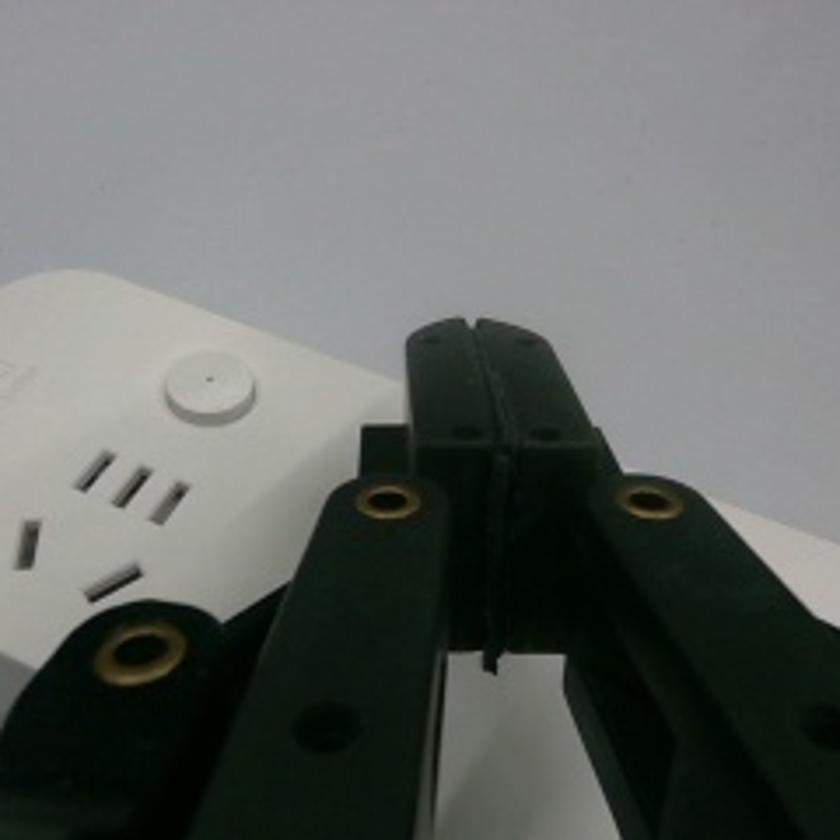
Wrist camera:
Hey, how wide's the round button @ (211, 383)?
0.014 m
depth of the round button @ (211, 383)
0.125 m
